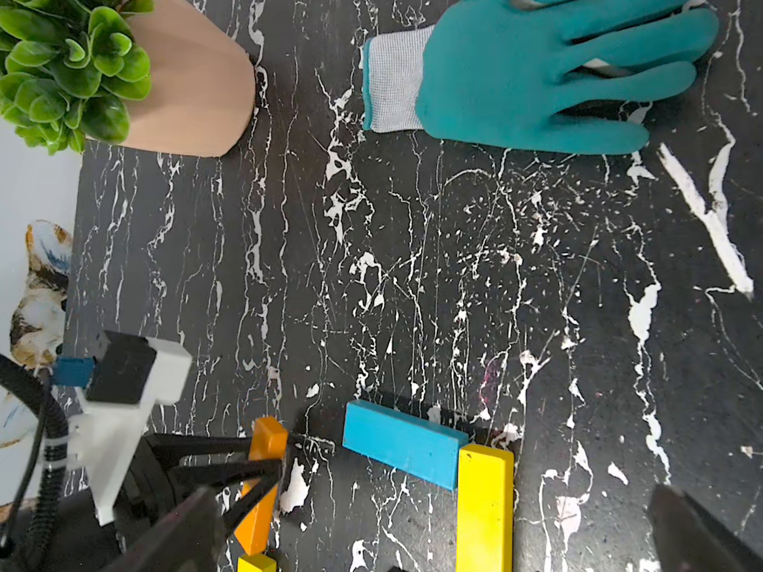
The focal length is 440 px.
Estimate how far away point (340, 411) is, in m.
0.34
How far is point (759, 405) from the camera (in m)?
0.20
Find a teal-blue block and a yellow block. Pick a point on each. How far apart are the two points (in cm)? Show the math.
Teal-blue block: at (399, 439), depth ≈ 28.8 cm
Yellow block: at (486, 466), depth ≈ 25.4 cm
Offset in the image plane ≈ 5.3 cm
Depth offset = 28.8 - 25.4 = 3.4 cm
Distance = sqrt(offset in the image plane^2 + depth offset^2) = sqrt(5.3^2 + 3.4^2) = 6.3 cm
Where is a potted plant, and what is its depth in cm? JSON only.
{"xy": [150, 82], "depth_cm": 31.9}
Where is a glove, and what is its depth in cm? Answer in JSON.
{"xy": [482, 77], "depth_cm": 26.8}
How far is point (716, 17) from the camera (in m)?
0.23
